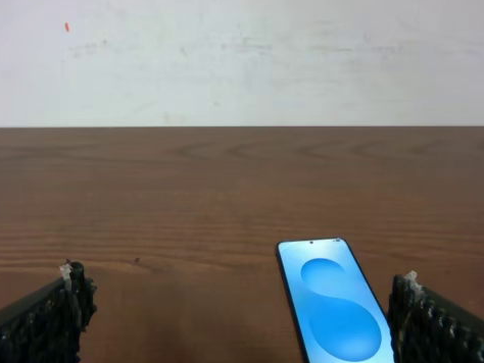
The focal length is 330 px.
fingertip approach offset of the phone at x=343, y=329: 4.3 inches
the phone horizontal side vs hand: right
Up/down to aim the jaws at the phone (camera frame): down
